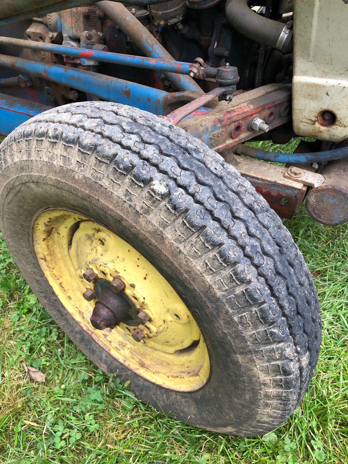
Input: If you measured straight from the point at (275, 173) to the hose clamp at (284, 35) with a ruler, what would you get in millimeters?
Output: 264 mm
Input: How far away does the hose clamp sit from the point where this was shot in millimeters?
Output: 1107 mm
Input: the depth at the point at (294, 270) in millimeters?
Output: 954 mm
